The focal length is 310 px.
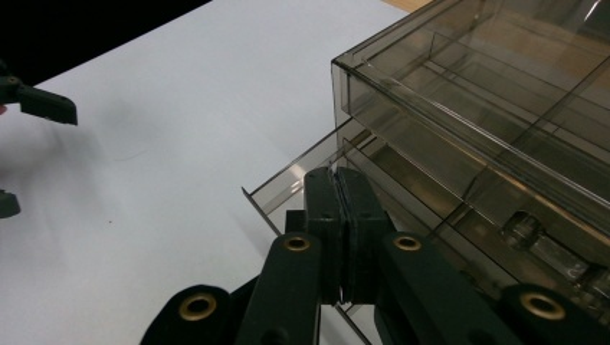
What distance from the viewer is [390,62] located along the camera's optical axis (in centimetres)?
16.0

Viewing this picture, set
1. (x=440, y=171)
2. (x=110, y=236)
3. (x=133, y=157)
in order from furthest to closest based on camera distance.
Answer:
(x=133, y=157)
(x=110, y=236)
(x=440, y=171)

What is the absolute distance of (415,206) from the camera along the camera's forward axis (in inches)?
6.52

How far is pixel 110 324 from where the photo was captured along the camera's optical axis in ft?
0.65

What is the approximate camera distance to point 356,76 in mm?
146

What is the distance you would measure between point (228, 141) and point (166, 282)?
0.405 feet

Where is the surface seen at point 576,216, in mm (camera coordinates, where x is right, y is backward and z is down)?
(83, -95, 14)

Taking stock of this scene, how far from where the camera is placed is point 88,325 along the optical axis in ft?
0.66

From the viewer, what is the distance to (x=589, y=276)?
0.10m

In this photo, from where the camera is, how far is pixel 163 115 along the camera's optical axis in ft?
1.00

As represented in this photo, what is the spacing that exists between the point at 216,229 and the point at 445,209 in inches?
6.08

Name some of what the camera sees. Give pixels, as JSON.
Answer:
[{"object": "smoky see-through plastic box", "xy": [488, 92]}]

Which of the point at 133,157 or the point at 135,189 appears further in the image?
the point at 133,157

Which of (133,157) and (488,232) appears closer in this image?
(488,232)

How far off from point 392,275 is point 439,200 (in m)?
0.10

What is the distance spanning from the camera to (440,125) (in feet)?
0.40

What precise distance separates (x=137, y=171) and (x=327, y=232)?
9.65 inches

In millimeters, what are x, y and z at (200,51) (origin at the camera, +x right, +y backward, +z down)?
(-121, -362, -141)
